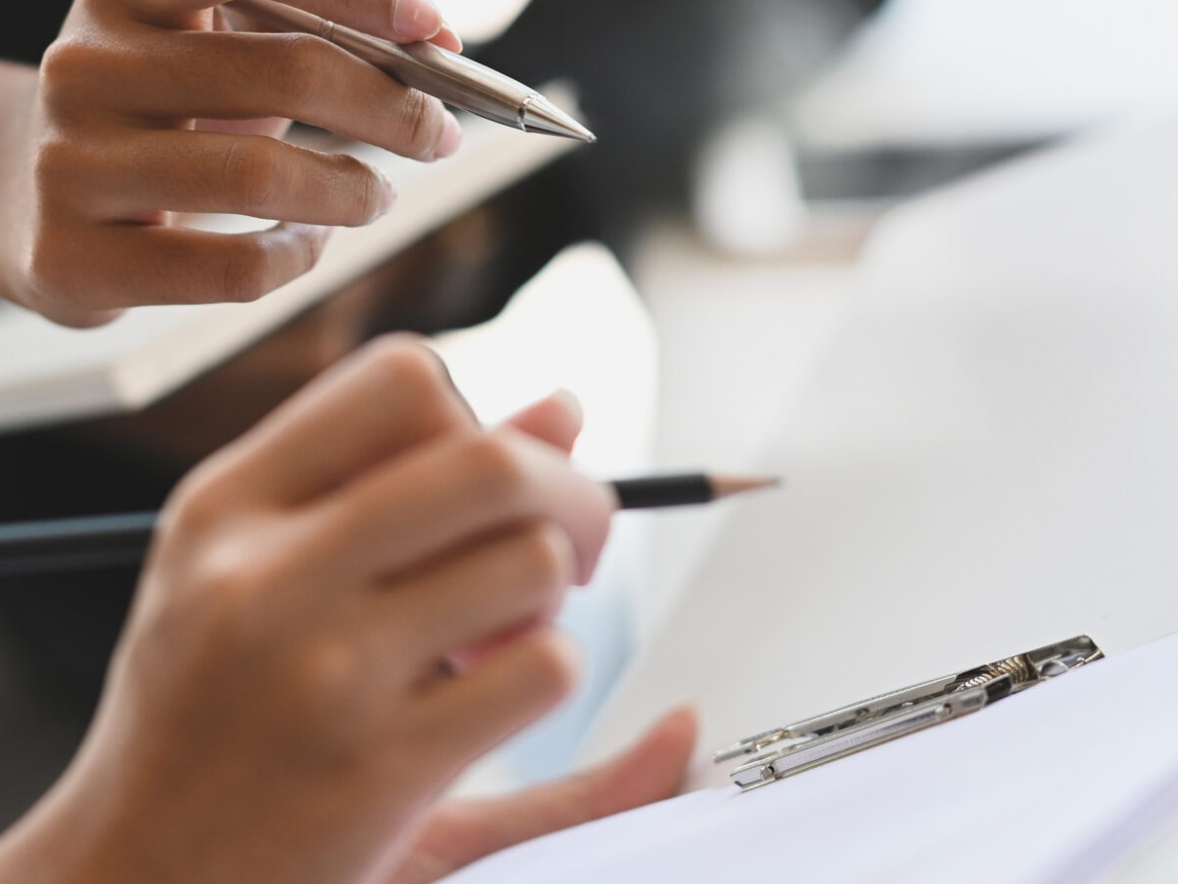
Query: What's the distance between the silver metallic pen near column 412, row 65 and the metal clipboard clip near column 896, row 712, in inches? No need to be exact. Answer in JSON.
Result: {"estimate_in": 6}
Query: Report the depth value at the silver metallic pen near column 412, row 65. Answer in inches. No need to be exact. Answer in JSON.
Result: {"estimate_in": 14}
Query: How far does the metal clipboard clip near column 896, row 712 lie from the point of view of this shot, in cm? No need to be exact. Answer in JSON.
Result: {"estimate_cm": 37}
